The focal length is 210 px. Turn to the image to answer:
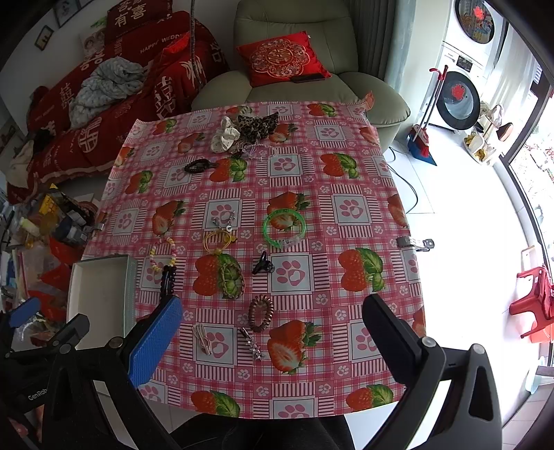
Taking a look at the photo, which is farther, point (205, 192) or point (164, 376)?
point (205, 192)

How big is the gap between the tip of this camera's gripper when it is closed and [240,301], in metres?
0.224

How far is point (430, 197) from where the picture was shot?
3.462 feet

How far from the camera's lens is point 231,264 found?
0.356 metres

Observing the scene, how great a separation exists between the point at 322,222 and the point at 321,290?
0.127 meters

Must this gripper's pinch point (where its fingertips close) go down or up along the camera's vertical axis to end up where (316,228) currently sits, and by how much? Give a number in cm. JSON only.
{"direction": "up", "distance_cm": 5.1}

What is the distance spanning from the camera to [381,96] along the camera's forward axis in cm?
70.7

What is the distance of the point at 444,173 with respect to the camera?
113.1 centimetres

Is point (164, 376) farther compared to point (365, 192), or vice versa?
point (365, 192)

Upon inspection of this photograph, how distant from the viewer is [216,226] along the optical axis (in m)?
0.399

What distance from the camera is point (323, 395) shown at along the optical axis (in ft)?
0.847

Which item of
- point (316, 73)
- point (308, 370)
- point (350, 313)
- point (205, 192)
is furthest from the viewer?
point (316, 73)

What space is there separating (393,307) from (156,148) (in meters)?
0.711

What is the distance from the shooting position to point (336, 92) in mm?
752

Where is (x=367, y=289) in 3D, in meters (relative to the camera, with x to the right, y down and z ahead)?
(0.164, 0.090, 0.328)

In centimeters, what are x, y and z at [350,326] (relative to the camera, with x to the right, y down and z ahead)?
(12.7, 14.4, 30.4)

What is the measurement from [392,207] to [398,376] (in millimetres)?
409

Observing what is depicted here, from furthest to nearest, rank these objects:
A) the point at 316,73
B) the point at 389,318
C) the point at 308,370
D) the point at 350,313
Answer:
the point at 316,73 > the point at 350,313 > the point at 308,370 > the point at 389,318

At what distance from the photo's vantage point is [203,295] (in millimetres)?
342

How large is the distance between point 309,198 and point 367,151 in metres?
0.221

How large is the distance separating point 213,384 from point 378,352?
0.275m

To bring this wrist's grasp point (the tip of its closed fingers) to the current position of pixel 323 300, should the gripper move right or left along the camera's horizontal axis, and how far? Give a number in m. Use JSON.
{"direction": "right", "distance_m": 0.082}

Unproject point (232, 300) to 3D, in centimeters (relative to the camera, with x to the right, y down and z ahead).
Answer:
(-6.4, 10.5, 33.6)

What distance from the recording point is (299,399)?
0.258 meters

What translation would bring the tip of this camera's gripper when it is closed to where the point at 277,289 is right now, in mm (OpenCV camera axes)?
(9, 49, 211)

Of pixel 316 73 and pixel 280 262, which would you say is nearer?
pixel 280 262

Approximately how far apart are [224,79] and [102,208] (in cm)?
82.9
